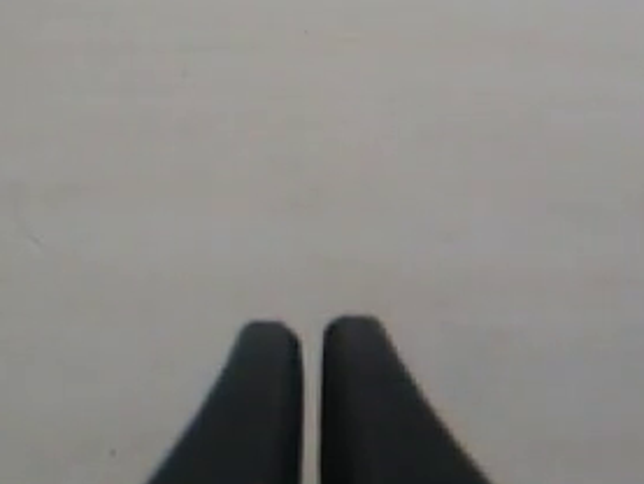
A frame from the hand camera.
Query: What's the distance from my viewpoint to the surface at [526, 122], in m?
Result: Roughly 0.425 m.
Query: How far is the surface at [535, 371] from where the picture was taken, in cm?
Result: It's 34.2 cm away.
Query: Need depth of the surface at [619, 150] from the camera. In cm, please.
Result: It's 41.2 cm away.
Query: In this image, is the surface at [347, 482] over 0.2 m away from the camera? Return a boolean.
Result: false
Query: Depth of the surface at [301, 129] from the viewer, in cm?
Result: The surface at [301, 129] sits about 42.4 cm away.
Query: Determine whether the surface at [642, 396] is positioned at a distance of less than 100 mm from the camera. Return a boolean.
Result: false
